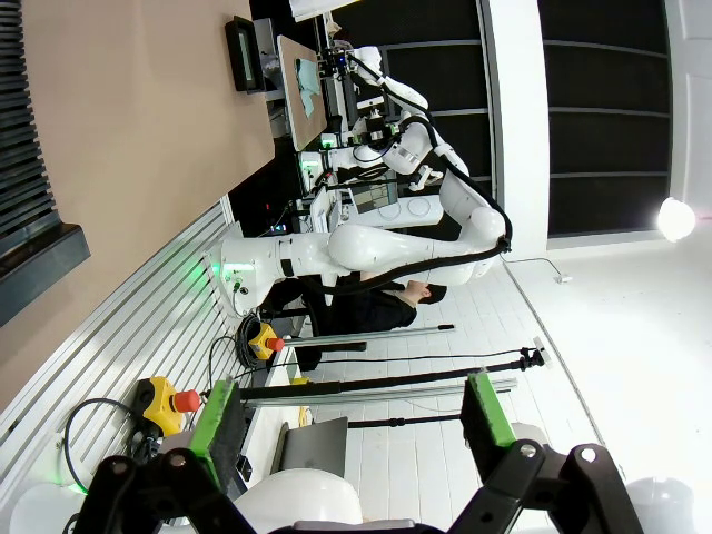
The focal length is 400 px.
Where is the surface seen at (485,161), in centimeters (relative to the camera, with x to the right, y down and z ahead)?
(167.7, -142.9, 486.7)

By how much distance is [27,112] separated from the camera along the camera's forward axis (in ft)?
0.767

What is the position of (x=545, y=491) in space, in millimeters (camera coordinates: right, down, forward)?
(51, 58, 88)

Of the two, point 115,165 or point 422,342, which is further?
point 422,342

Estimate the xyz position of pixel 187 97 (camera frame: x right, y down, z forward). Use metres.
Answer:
(-0.273, -0.286, 0.574)

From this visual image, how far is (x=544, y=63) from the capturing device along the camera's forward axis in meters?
4.207

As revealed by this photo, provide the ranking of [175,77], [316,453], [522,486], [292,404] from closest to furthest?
[522,486]
[175,77]
[292,404]
[316,453]

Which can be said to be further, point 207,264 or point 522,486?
point 207,264

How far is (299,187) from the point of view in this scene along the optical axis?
6.594 feet

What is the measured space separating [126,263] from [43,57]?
249 millimetres

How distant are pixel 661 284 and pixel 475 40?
3.773 m

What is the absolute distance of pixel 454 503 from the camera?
2278 millimetres

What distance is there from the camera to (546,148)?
14.784 ft

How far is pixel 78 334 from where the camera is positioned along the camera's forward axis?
1.569 ft

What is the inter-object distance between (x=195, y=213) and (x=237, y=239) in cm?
41.6

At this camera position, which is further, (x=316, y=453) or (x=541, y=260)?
(x=541, y=260)

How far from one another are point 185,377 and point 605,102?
18.855ft

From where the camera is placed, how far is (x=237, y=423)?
0.132 meters

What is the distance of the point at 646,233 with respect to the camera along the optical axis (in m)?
5.068

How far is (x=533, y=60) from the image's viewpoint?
3962 millimetres

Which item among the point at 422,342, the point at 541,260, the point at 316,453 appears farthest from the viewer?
the point at 541,260

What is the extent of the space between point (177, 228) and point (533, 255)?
17.615 feet

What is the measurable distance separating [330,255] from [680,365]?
374.6 cm
